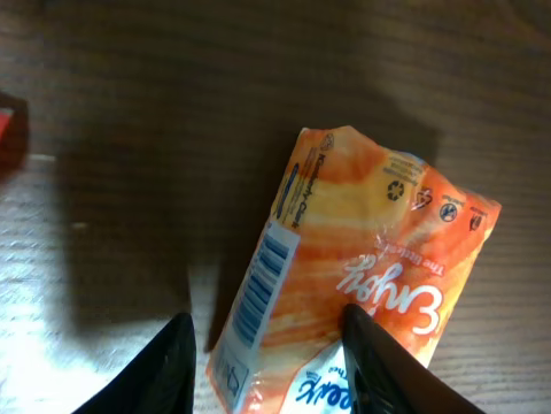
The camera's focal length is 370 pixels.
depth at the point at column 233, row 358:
3.6 in
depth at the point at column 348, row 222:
3.4 in
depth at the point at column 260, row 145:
4.0 in
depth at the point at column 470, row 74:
4.7 in
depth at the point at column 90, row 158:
3.5 in
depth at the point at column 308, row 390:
3.7 in
